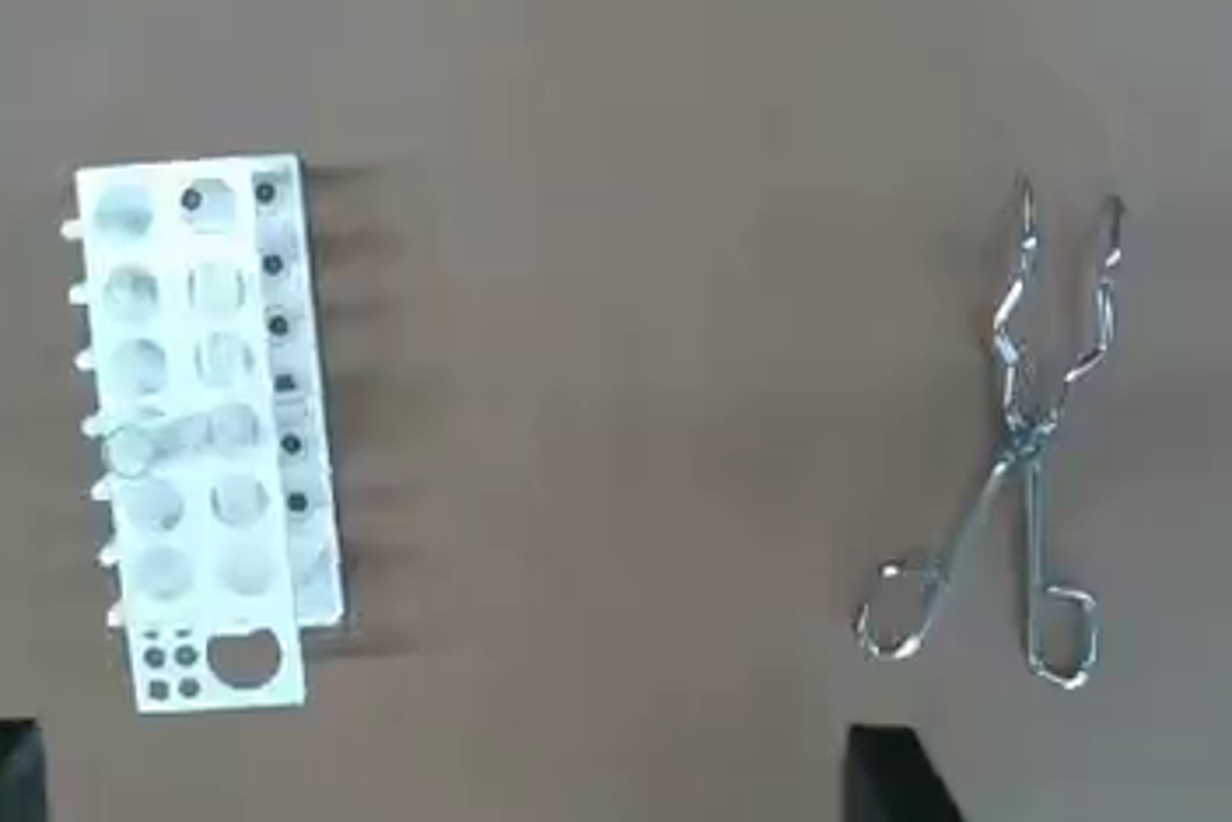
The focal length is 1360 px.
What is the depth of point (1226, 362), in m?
0.615
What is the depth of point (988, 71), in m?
0.602
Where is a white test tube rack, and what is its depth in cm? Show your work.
Location: (211, 435)
Edge pixels: (181, 162), (235, 709)
Size in the image = sqrt((235 - 181)**2 + (709 - 162)**2) = 550 px
Actual size ~ 22.1 cm
Depth = focal length * actual size / size in the image = 1360 * 22.1 / 550 = 54.6 cm
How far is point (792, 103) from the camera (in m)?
0.607
